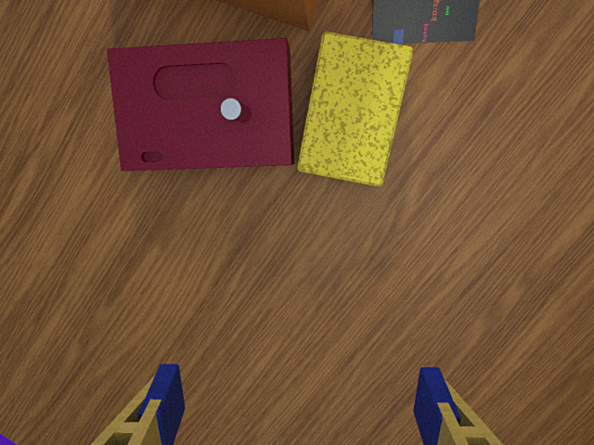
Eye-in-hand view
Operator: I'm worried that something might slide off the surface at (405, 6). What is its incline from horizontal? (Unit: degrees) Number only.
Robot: 11
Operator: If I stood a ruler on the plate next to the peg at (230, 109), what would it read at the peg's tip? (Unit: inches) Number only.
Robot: 1.4
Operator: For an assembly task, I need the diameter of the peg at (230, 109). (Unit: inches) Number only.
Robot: 0.5
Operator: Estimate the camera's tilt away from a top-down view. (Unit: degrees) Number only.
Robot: 11
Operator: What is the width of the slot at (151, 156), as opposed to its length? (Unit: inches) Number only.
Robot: 0.3
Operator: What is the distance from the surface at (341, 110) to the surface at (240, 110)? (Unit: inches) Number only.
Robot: 2.7
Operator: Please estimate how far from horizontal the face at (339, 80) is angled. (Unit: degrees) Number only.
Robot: 0
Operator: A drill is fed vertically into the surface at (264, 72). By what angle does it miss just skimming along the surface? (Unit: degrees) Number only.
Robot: 90
